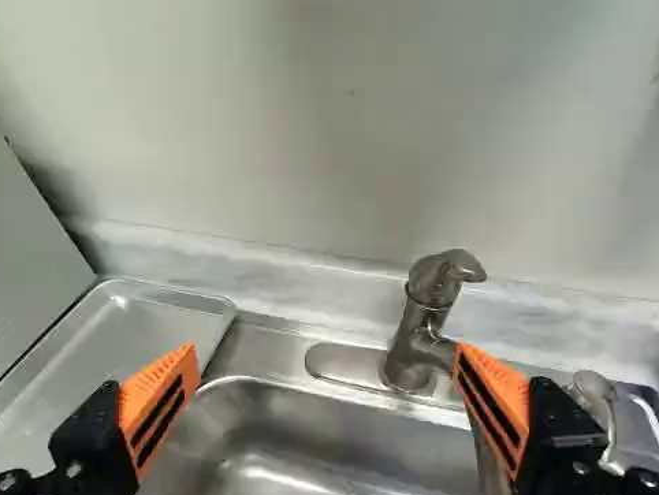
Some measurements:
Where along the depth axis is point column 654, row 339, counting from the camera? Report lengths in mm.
388 mm
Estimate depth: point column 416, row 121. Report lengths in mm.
326 mm
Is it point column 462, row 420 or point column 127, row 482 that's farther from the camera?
Point column 462, row 420
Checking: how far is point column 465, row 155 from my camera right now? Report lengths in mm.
336 mm
